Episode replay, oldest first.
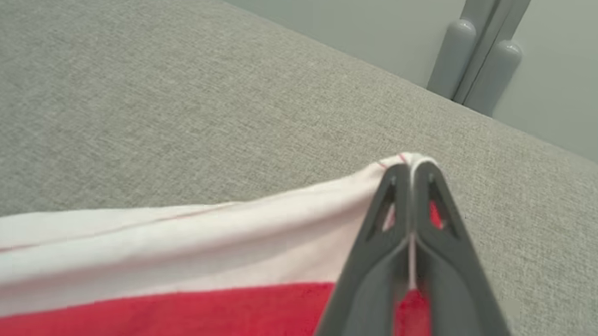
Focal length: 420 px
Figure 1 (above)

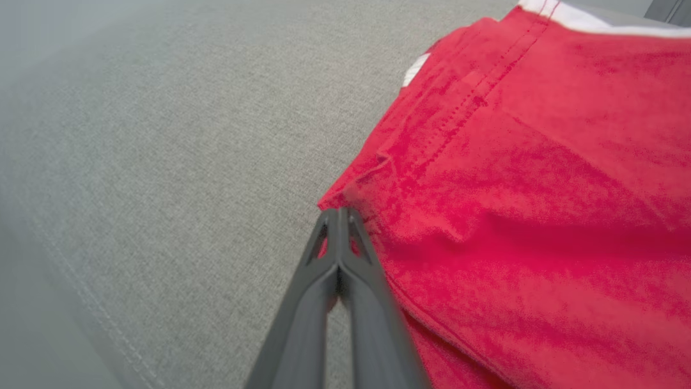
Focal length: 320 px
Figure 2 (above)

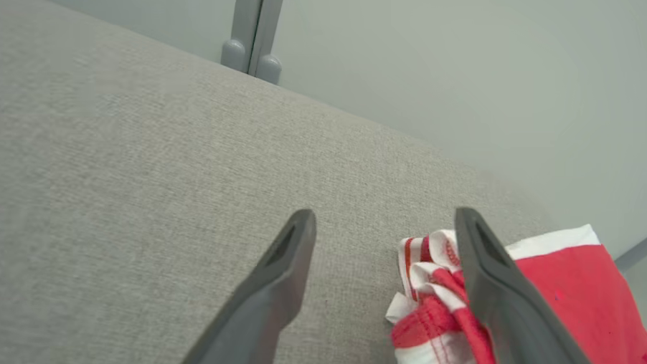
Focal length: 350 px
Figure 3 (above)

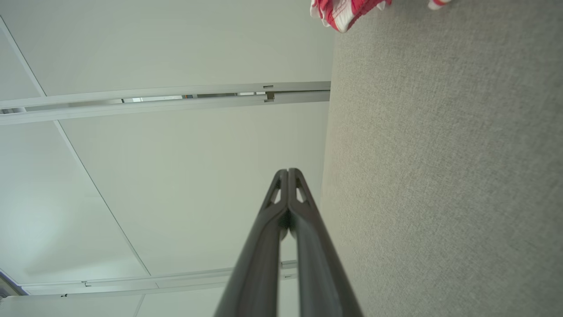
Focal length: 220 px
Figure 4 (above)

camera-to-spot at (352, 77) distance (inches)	12.2
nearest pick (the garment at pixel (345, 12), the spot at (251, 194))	garment at pixel (345, 12)
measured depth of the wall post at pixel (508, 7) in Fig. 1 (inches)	18.2
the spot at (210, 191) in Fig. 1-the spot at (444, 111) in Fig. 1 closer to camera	spot at (210, 191) in Fig. 1
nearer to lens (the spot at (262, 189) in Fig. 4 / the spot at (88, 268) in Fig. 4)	spot at (262, 189) in Fig. 4
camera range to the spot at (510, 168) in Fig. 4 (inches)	4.8
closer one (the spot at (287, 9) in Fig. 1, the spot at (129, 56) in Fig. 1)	spot at (129, 56) in Fig. 1
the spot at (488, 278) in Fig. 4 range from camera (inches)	5.5
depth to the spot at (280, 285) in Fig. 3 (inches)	3.3
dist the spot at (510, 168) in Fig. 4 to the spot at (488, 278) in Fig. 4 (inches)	3.1
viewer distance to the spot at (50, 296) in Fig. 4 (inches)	48.5
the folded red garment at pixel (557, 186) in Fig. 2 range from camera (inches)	4.3
